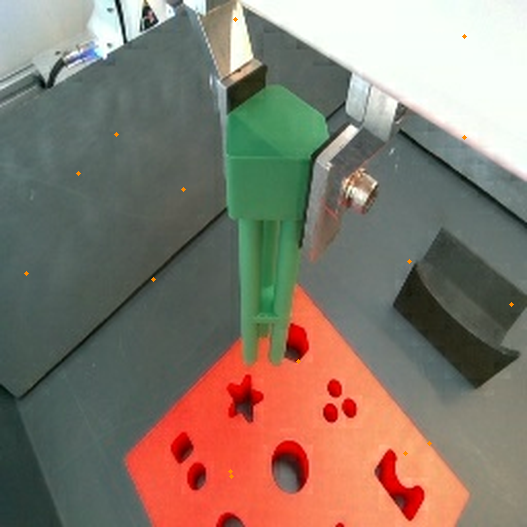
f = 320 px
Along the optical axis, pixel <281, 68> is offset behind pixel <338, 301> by 7.9 cm.
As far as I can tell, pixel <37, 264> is 37.5 cm from the camera.
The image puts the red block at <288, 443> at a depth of 31.8 cm.
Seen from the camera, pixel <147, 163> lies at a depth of 42.8 cm.
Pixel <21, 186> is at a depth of 36.1 cm.
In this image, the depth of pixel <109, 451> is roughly 35.4 cm.
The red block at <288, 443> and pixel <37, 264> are 32.3 cm apart.
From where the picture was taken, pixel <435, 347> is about 39.9 cm away.
